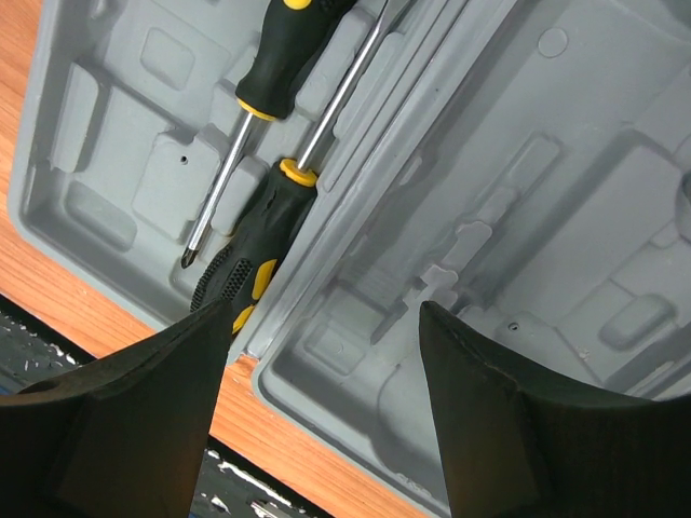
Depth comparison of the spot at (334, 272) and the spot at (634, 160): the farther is the spot at (334, 272).
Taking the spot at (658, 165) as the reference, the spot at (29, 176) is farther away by 49 millimeters.
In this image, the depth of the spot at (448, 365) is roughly 111 millimeters.
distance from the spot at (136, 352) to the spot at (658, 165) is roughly 151 millimeters
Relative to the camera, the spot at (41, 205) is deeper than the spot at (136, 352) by 88 millimeters.
